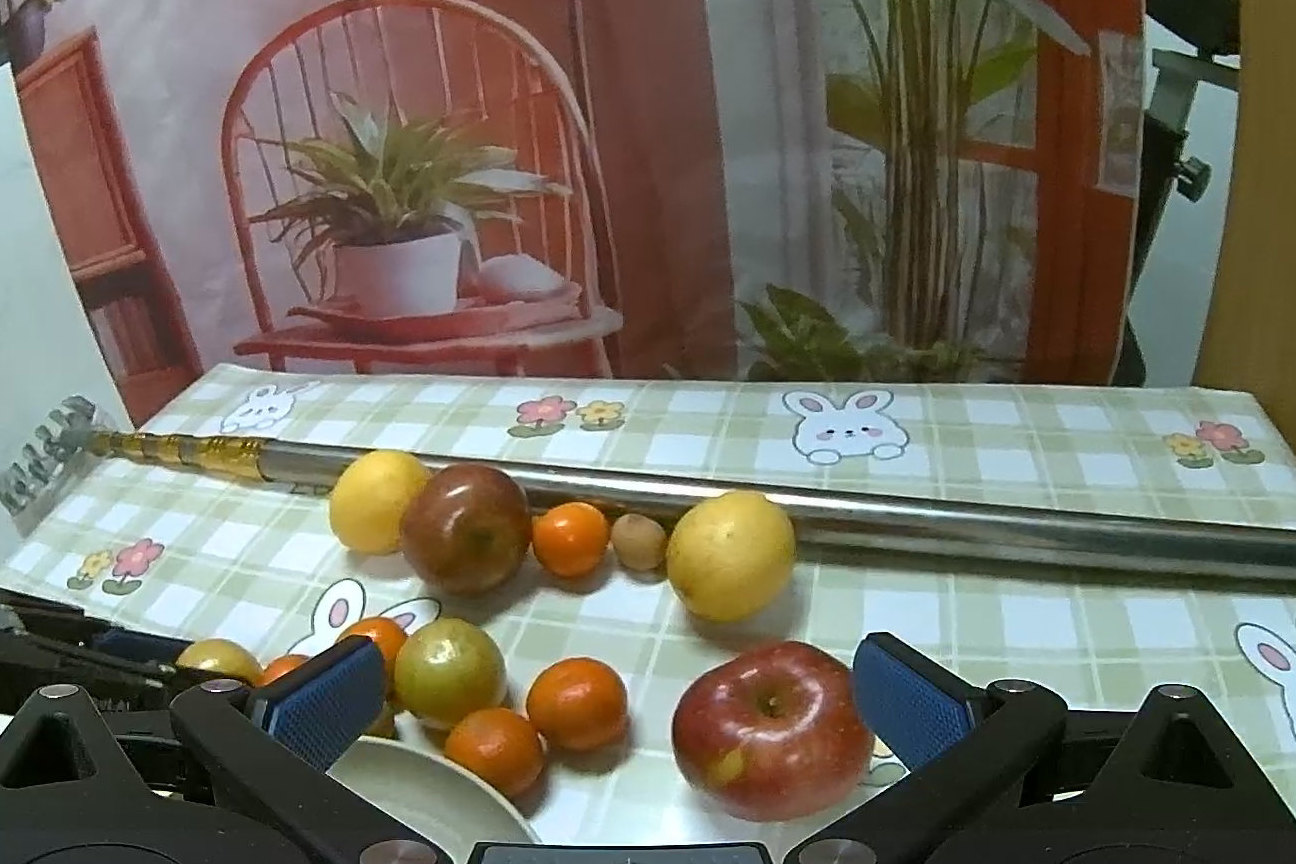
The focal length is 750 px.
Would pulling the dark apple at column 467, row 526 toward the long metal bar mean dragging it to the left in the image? No
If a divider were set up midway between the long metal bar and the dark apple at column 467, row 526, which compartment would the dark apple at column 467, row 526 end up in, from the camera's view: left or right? Left
